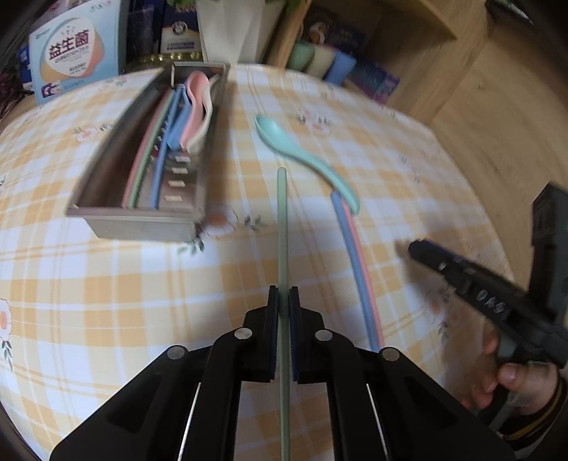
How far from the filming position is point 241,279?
143mm

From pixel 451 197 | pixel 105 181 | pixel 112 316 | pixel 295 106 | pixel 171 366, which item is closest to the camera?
pixel 171 366

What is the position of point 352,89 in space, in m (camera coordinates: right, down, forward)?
(0.214, -0.449, 0.537)

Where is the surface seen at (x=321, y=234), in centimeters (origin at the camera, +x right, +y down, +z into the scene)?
(3.3, -0.1, 18.2)

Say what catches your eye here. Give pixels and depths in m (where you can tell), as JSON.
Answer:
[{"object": "wooden wall", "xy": [497, 117]}, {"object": "teal spoon", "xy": [298, 153], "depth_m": 0.212}, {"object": "steel tray", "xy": [142, 222], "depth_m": 0.110}, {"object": "long green chopstick", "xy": [282, 220]}, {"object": "pink chopstick", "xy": [365, 269], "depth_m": 0.175}]

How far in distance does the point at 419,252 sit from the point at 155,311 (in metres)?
0.204

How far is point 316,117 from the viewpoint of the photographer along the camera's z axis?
0.294 m

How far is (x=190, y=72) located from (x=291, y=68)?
234 millimetres

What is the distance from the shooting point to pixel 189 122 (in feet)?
0.596

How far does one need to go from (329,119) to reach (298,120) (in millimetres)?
67

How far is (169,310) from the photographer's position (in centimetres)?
11.8

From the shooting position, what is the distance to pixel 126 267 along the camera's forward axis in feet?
0.395

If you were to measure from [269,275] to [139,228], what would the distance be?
9.3 cm

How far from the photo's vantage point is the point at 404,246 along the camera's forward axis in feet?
0.684

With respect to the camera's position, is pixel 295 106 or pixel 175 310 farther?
pixel 295 106

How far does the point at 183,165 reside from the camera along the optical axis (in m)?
0.177

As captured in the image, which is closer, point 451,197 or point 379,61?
point 451,197

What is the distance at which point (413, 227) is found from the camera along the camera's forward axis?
229mm
